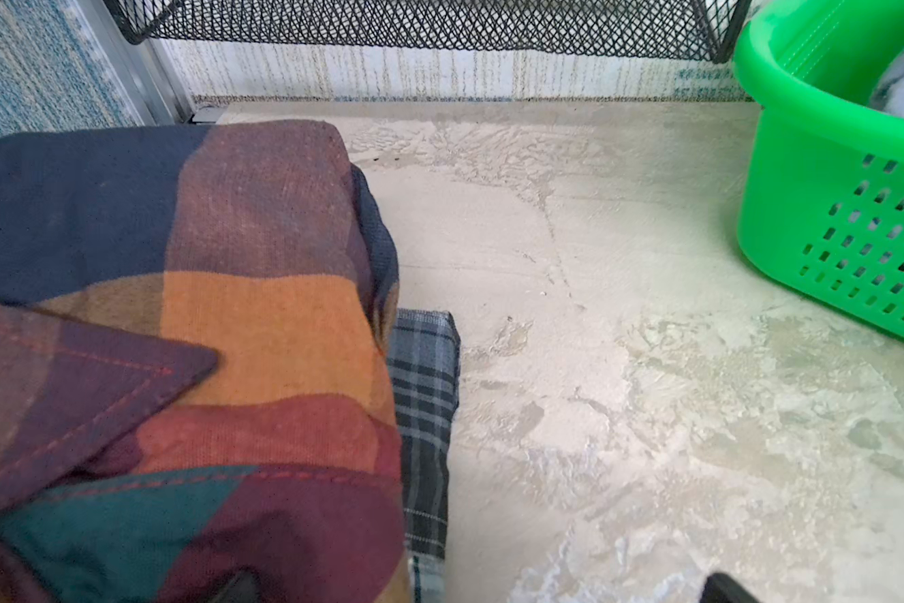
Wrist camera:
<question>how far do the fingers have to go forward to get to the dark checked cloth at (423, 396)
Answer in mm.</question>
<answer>83</answer>
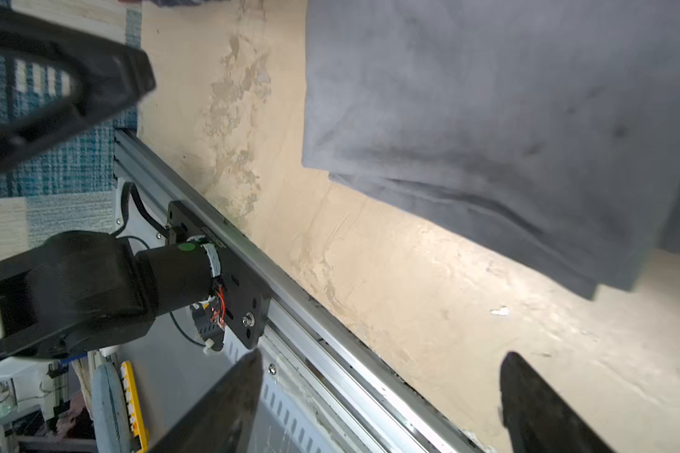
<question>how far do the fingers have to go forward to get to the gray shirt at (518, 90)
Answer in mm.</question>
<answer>72</answer>
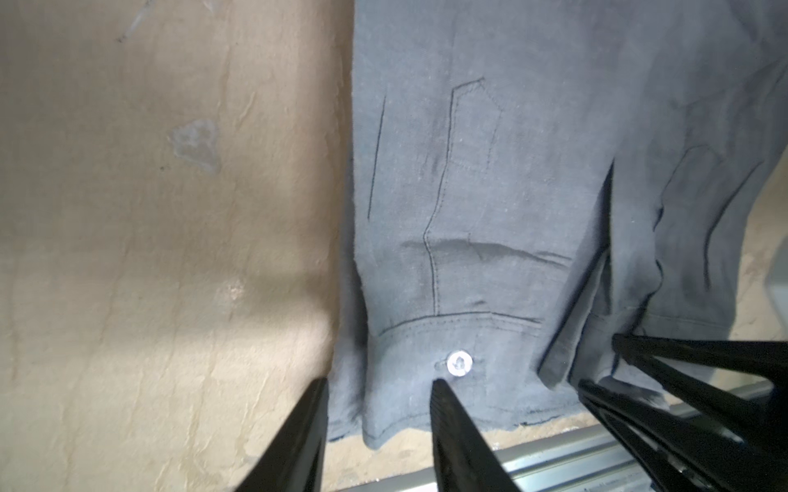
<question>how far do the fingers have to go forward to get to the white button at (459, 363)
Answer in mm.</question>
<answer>33</answer>
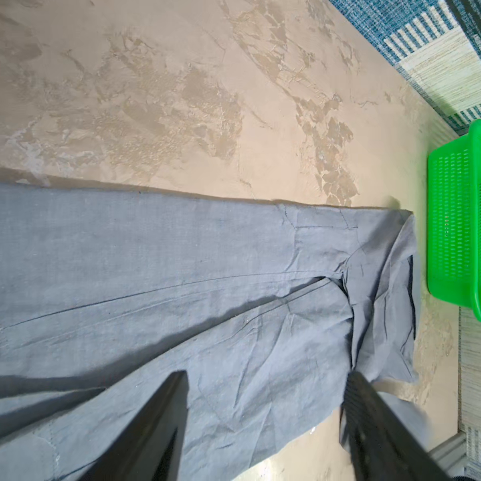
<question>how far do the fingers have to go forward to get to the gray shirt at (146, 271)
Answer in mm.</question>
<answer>141</answer>
